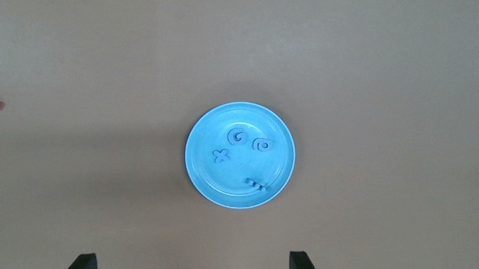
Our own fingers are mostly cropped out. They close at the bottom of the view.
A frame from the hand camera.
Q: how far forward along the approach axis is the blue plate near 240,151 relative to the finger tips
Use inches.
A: 17.4
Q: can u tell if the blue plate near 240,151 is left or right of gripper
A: right
